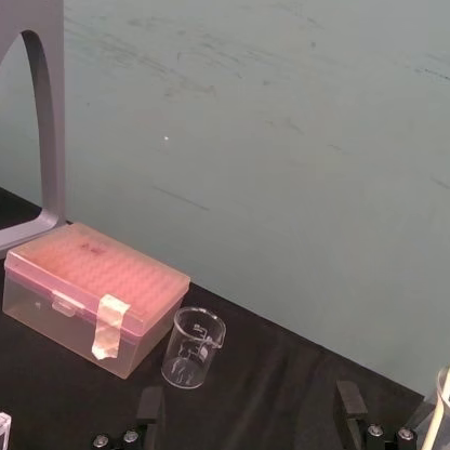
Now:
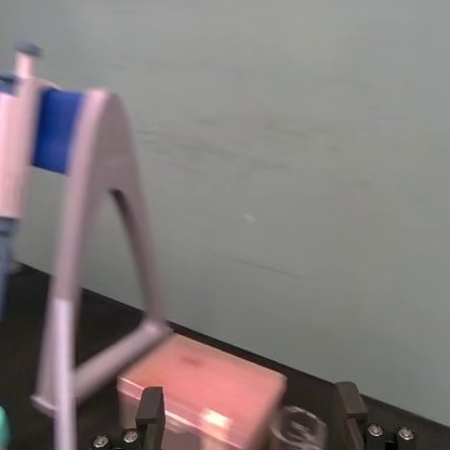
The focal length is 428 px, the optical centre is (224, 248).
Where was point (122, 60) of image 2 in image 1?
out of view
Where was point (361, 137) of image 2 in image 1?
[298, 75]
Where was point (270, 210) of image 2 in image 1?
[193, 135]
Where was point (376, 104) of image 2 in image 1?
[319, 43]
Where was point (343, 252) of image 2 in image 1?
[257, 190]
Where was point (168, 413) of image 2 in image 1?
[59, 294]
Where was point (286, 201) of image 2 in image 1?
[210, 128]
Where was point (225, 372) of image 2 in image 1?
[128, 265]
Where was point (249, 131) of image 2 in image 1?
[185, 44]
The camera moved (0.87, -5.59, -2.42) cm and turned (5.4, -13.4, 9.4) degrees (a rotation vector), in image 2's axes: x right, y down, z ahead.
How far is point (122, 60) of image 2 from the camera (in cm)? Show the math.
Match in image 1: out of view, so can't triangulate
Estimated depth ~ 76.7 cm
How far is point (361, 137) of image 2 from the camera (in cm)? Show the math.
Match in image 1: (298, 75)
Lens distortion: small
With the camera's turn undone = (298, 75) rotated by (-5.4, 13.4, -9.4) degrees = (375, 93)
Disparity in y = 93 - 137 = -44 px
Pixels from centre = 93 - 248 = -155 px
Depth = (focal length * move down - pixels from centre * move ahead) / disparity = (428 * (-5.59) - (-155) * (-2.42)) / (-44) = (-2392.52 - 375.1) / (-44) = -2767.62 / (-44) = 62.9 cm
